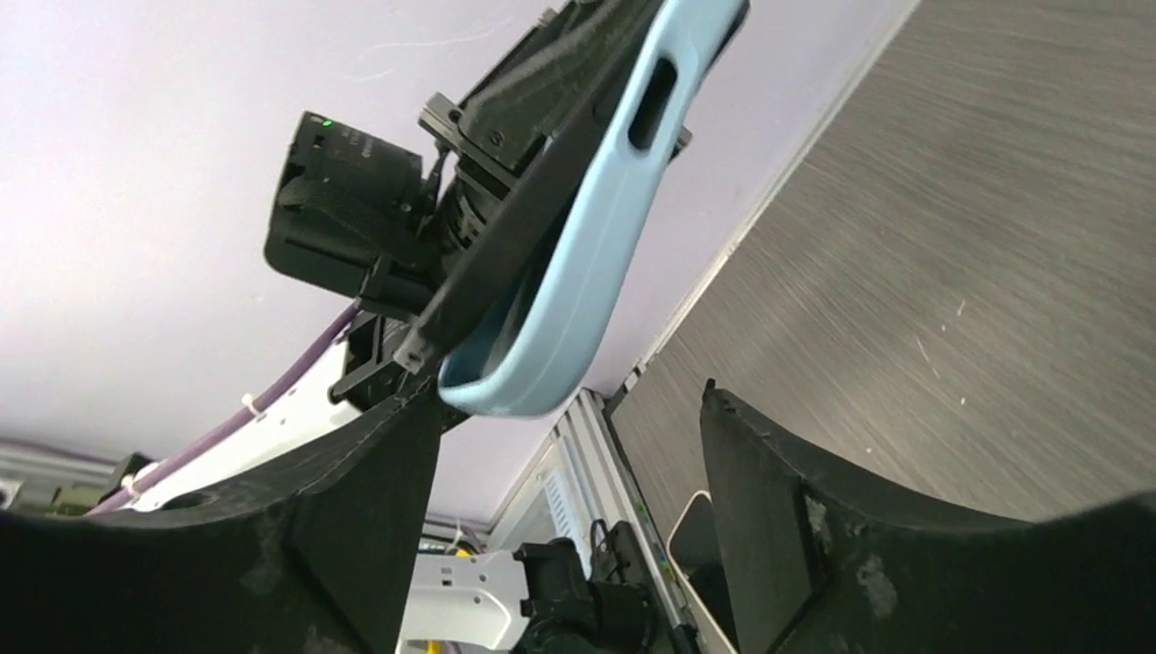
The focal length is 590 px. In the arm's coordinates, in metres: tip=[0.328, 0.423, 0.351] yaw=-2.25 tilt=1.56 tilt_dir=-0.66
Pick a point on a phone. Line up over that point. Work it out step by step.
Phone: pixel (691, 544)
Going straight down, the gripper lands at: (1098, 598)
Error right in the image ≈ -0.276 m
Error up in the image ≈ 0.100 m
Image right, in the arm's axes = (cos(yaw), sin(yaw)) = (cos(-2.25), sin(-2.25)) = (-0.628, -0.778)
Image up, in the arm's axes = (-sin(yaw), cos(yaw)) = (0.778, -0.628)
Move = error right × image right + error up × image up = -0.276 × (-0.628, -0.778) + 0.100 × (0.778, -0.628) = (0.251, 0.152) m
Goal = tip + move = (0.328, 0.423) + (0.251, 0.152) = (0.579, 0.575) m
Distance to move = √(0.251² + 0.152²) = 0.293 m
Lined up before moving (within 0.02 m)? 0.293 ≥ 0.02, so no
